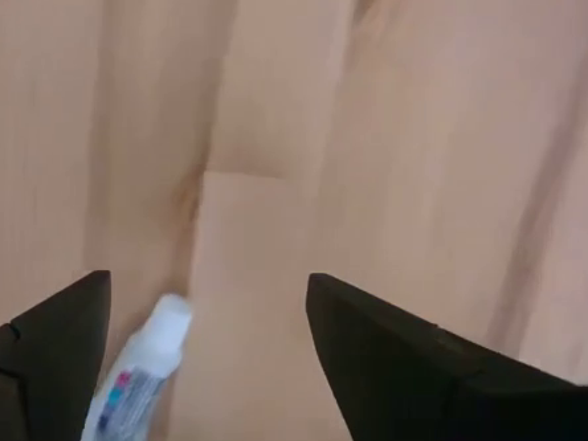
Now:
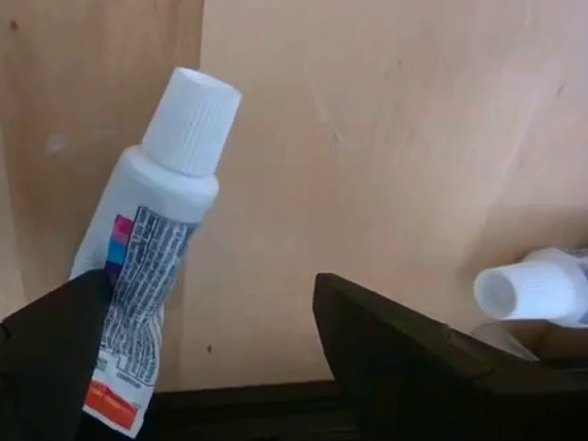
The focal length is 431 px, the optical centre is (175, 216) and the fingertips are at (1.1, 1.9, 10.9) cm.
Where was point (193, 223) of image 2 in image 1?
[164, 377]
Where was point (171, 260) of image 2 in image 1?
[148, 398]
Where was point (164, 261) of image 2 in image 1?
[144, 399]
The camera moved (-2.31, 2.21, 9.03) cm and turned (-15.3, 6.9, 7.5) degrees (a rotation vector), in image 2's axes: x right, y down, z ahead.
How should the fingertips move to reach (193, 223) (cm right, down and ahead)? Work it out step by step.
Match in image 1: (164, 377)
Lens distortion: small
With the camera's turn undone = (164, 377) rotated by (15.3, -6.9, -7.5) degrees = (127, 259)
Shift in x = 127 - 193 = -66 px
Pixels from centre = 127 - 175 = -48 px
Depth = (focal length * move right - pixels from centre * move ahead) / shift = (431 * (-2.31) - (-48) * 9.03) / (-66) = (-995.61 - (-433.44)) / (-66) = -562.17 / (-66) = 8.5 cm
Right of the camera = (x - centre x) * depth / focal length = (193 - 175) * 8.5 / 431 = 0.4 cm
Down from the camera = (y - centre y) * depth / focal length = (223 - 216) * 8.5 / 431 = 0.1 cm
From the fingertips = (right, down, depth) - fingertips = (0.4, 0.1, 8.5) - (1.1, 1.9, 10.9) = (-0.7, -1.8, -2.4) cm
Would the fingertips close on that exact spot? no
